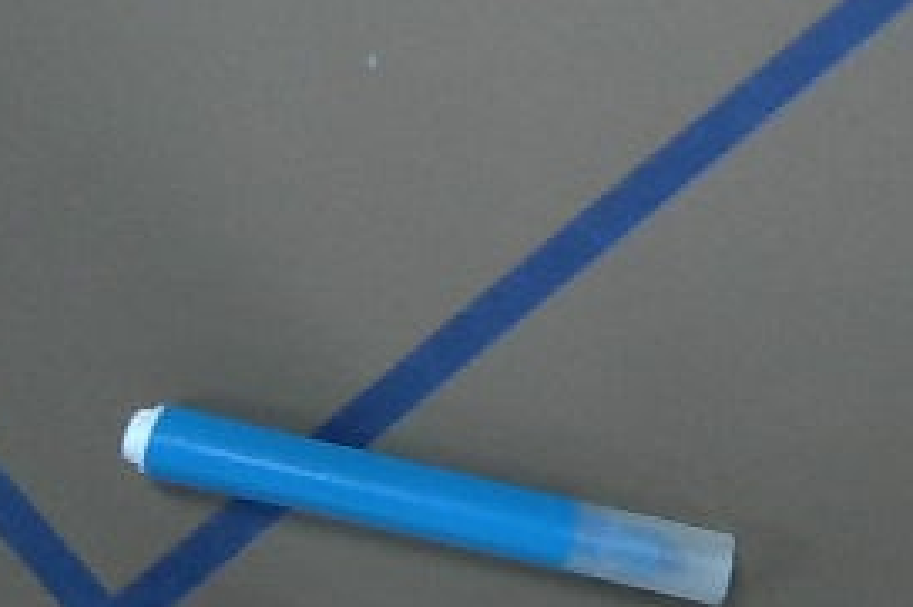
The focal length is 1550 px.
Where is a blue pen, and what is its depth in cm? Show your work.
Location: (172, 444)
Endpoints: (124, 433), (730, 570)
Span in the image = √((730 - 124)² + (570 - 433)²) = 621 px
True span ≈ 13.3 cm
Depth = focal length · true span / span in the image = 1550 · 13.3 / 621 = 33.2 cm
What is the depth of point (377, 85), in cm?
33.9
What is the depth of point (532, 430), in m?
0.342
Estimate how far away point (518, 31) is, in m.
0.338
